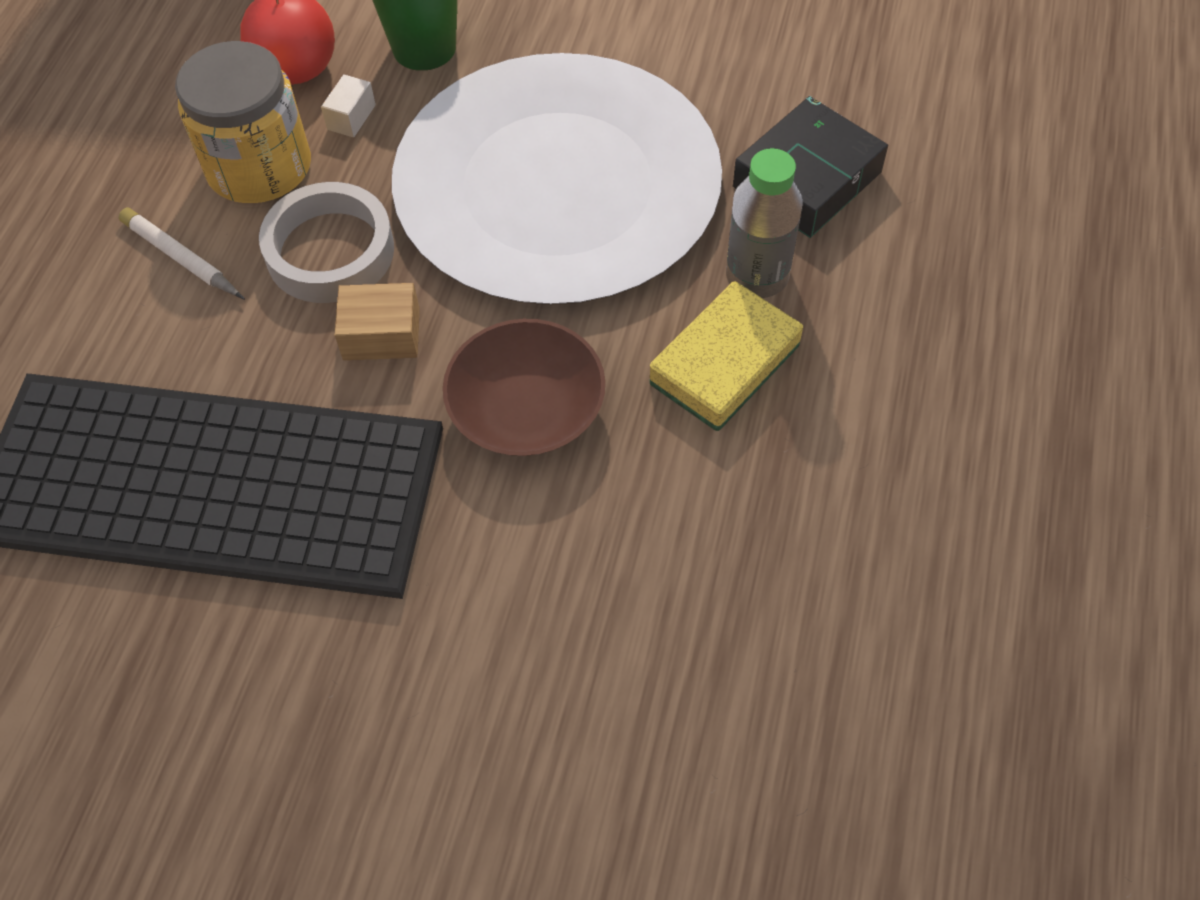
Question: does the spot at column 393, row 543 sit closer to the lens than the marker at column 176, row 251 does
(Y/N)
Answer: Y

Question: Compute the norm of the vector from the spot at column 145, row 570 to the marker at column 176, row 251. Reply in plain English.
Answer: ~25.9 centimeters

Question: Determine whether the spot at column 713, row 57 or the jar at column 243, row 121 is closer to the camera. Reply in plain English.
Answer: The jar at column 243, row 121.

